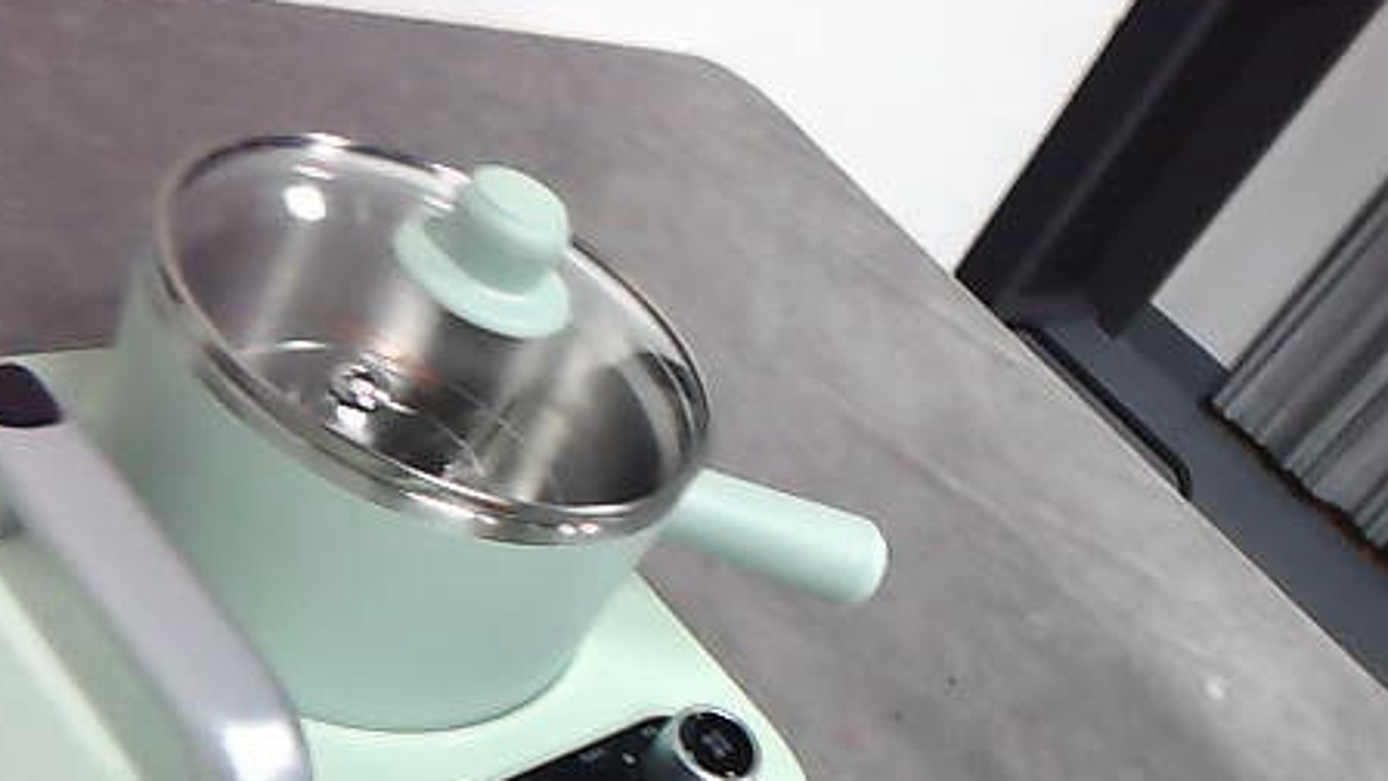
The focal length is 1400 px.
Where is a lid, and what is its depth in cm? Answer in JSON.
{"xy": [456, 336], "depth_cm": 38.0}
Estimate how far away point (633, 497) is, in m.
0.410
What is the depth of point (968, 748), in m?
0.642
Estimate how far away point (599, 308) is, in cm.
45.2
